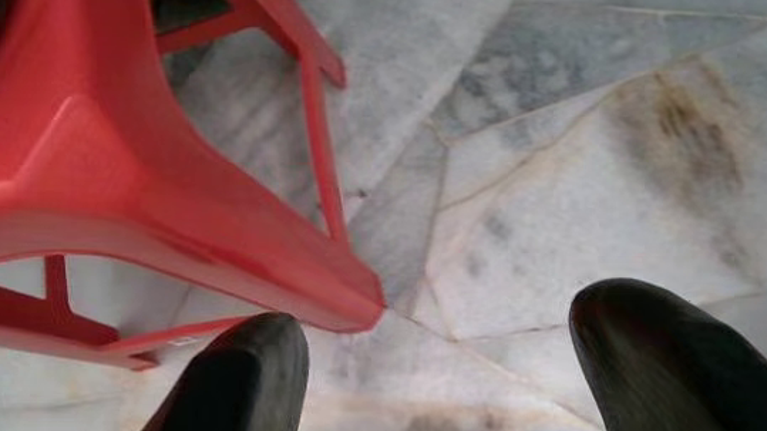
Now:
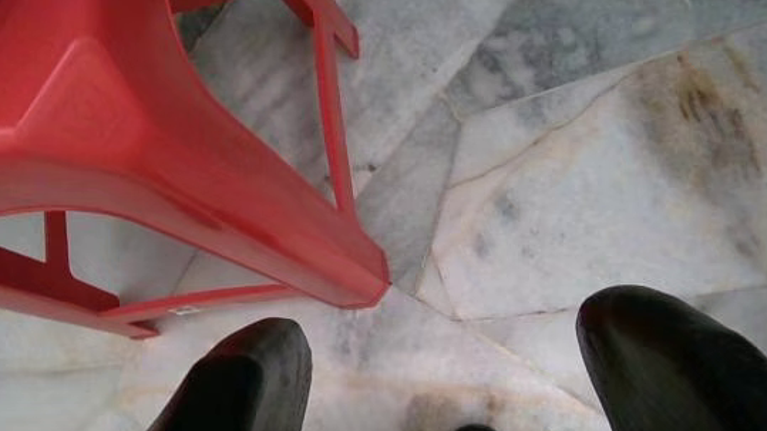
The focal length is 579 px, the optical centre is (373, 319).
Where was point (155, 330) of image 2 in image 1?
[155, 361]
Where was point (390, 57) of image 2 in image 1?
[376, 86]
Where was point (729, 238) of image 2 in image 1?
[716, 249]
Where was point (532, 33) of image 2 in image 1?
[513, 58]
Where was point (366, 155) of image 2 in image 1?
[356, 182]
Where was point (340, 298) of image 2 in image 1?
[336, 322]
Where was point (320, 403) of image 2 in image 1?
[320, 428]
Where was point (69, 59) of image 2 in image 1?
[62, 113]
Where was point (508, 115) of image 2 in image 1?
[494, 138]
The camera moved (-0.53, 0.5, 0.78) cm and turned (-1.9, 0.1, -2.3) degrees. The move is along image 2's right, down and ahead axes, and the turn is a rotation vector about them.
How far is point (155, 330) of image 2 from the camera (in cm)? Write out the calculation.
Match in image 1: (155, 361)
Lens distortion: small
Corrected for the turn = (155, 361) rotated by (1.9, -0.1, 2.3) degrees = (153, 333)
Disparity in y = 333 - 330 = 3 px, too small to triangulate
Depth ≈ 68.0 cm
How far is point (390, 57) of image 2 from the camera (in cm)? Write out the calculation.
Match in image 1: (376, 86)
Lens distortion: small
Corrected for the turn = (376, 86) rotated by (1.9, -0.1, 2.3) degrees = (385, 64)
Disparity in y = 64 - 57 = 7 px, too small to triangulate
Depth ≈ 65.7 cm
